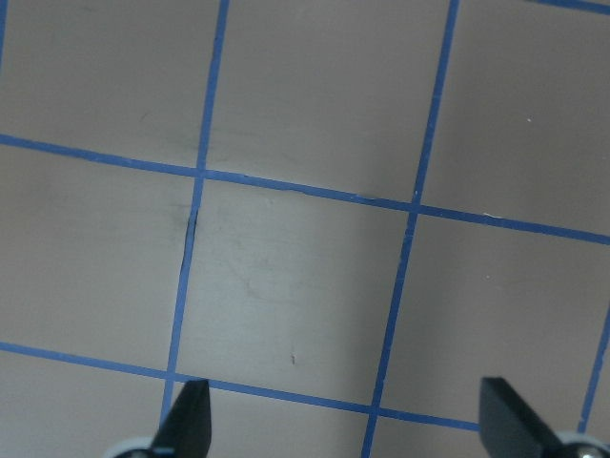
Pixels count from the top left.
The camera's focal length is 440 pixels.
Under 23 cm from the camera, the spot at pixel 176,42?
No

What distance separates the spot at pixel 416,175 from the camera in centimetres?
48.4 cm

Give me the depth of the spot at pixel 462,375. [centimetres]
50.6 cm

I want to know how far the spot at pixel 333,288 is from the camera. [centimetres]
49.9 cm

